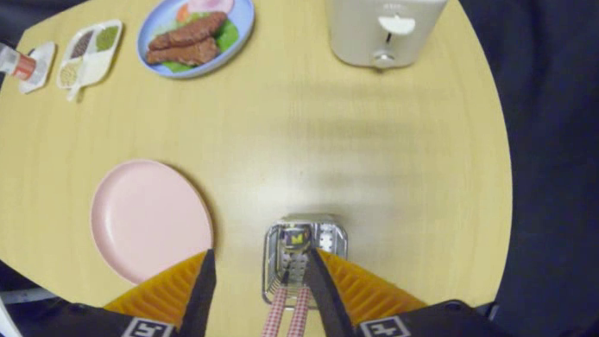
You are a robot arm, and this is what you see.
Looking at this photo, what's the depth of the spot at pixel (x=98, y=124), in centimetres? 37.1 cm.
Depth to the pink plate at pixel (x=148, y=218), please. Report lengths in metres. 0.346 m.
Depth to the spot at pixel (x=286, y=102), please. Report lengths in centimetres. 36.6 cm.
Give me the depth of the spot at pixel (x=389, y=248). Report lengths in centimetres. 33.6 cm.
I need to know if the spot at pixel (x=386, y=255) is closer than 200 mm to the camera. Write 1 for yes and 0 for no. 0
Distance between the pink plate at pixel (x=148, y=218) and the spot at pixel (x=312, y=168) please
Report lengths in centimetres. 24.2 cm.
